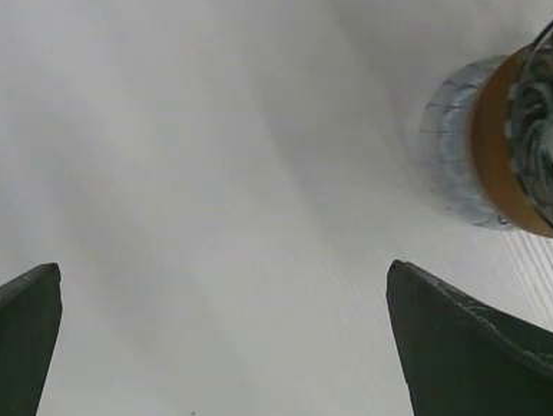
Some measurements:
the depth at the spot at pixel (308, 281)?
1. 387mm
2. 848mm
3. 4069mm
4. 1857mm
1.
Please determine how far apart the spot at pixel (258, 266) and the spot at pixel (308, 281) are.
1. 18mm
2. 9mm
3. 36mm
3.
What distance is the spot at pixel (258, 266) from the camera at?
1. 238mm
2. 387mm
2.
checking depth order, the spot at pixel (245, 159) or the spot at pixel (490, 390) nearer the camera?
1. the spot at pixel (490, 390)
2. the spot at pixel (245, 159)
1.
Okay, the spot at pixel (543, 215) versus the spot at pixel (280, 220): which one's closer to the camera?
1. the spot at pixel (543, 215)
2. the spot at pixel (280, 220)
1.
Measure how far the spot at pixel (280, 220) and the spot at pixel (387, 372) are from each other.
1. 13mm
2. 127mm
3. 59mm
4. 27mm
2.
What depth would a depth sensor at the camera report for the spot at pixel (387, 372)?
1. 1064mm
2. 388mm
3. 643mm
2.
I'm wondering how far the spot at pixel (245, 159) is from the spot at pixel (490, 390).
1. 522mm
2. 903mm
3. 302mm
4. 175mm
3.
